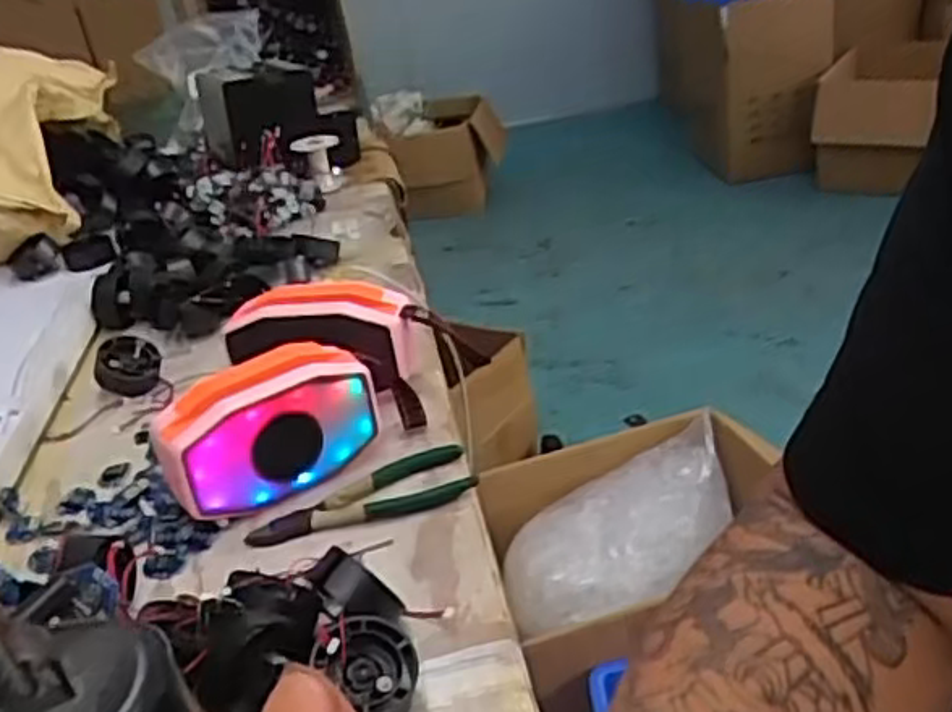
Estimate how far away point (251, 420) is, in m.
0.645
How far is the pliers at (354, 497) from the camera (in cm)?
65.5
